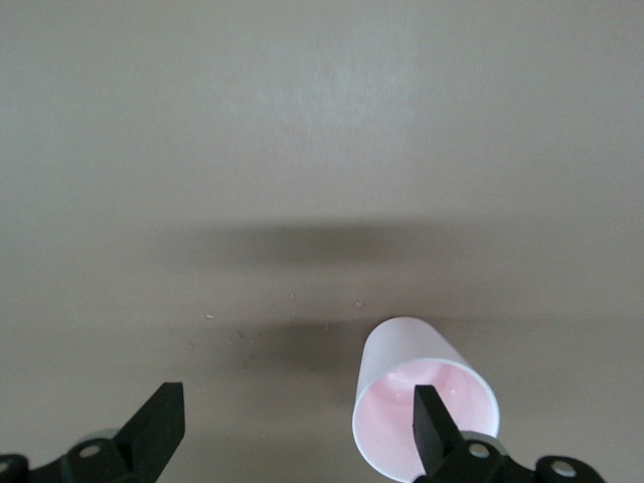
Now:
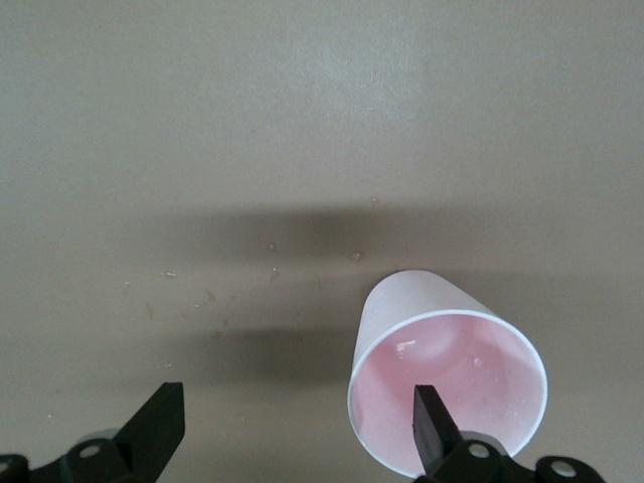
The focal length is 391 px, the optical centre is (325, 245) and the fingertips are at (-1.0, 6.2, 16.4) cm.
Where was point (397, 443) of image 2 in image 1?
[392, 456]
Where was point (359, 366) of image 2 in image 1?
[362, 396]
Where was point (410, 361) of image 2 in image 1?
[402, 394]
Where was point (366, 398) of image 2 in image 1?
[367, 421]
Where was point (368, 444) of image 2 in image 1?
[368, 456]
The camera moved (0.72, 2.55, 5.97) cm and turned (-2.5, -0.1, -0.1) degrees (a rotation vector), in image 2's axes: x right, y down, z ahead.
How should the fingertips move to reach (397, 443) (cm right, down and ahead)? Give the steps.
Match in image 1: (392, 456)
Lens distortion: small
Corrected for the turn = (392, 456) rotated by (2.5, 0.1, 0.1) degrees = (391, 435)
Parallax in y = 435 − 443 = -8 px, too small to triangulate
Estimated depth ≈ 17.7 cm
Right of the camera = (x − centre x) × depth / focal length = (397 − 325) × 17.7 / 391 = 3.3 cm
Down from the camera = (y − centre y) × depth / focal length = (443 − 245) × 17.7 / 391 = 9.0 cm
From the fingertips = (right, down, depth) − fingertips = (3.3, 9.0, 17.7) − (-1.0, 6.2, 16.4) = (4.3, 2.8, 1.3) cm
Between the fingers? no
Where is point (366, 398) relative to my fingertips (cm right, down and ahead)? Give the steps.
Match in image 1: (367, 421)
Lens distortion: small
Corrected for the turn = (367, 421) rotated by (2.5, 0.1, 0.1) degrees = (367, 401)
Parallax in y = 401 − 398 = 3 px, too small to triangulate
Estimated depth ≈ 18.6 cm
Right of the camera = (x − centre x) × depth / focal length = (366 − 325) × 18.6 / 391 = 2.0 cm
Down from the camera = (y − centre y) × depth / focal length = (398 − 245) × 18.6 / 391 = 7.3 cm
From the fingertips = (right, down, depth) − fingertips = (2.0, 7.3, 18.6) − (-1.0, 6.2, 16.4) = (3.0, 1.1, 2.2) cm
Between the fingers? no
